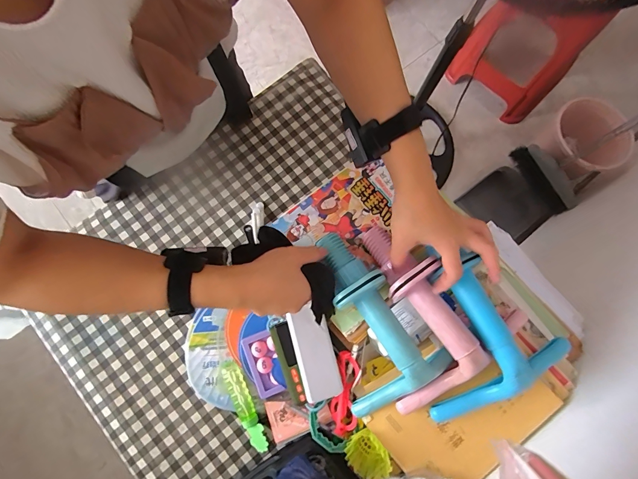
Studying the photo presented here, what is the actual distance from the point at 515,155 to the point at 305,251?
1.02 metres

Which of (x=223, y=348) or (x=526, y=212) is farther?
(x=526, y=212)

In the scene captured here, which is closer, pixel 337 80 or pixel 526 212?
pixel 337 80

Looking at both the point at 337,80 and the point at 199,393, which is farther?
the point at 199,393

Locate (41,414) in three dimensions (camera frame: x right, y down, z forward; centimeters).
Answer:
(-99.5, 62.9, 121.2)

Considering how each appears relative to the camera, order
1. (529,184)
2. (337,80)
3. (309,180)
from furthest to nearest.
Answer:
(529,184), (309,180), (337,80)

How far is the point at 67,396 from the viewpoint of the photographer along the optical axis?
1.28m

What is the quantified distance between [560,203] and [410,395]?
101.0cm

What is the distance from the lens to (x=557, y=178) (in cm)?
107.2

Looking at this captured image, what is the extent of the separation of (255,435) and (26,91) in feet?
1.61

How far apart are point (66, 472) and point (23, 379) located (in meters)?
0.38

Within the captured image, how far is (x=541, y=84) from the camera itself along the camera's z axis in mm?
1181

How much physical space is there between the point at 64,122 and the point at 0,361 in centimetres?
153.8

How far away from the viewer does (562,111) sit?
1.17 meters

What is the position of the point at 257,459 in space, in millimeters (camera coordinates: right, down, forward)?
(-94, 336, 516)

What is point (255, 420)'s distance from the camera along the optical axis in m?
0.51

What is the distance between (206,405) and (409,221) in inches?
16.60

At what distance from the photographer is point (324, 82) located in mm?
635

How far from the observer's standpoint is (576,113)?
1128mm

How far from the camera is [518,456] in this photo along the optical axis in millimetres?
249

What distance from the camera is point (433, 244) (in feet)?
1.18

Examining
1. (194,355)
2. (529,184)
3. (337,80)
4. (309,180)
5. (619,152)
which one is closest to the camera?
(337,80)

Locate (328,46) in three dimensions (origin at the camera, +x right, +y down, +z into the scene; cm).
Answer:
(0.9, -18.3, 32.0)
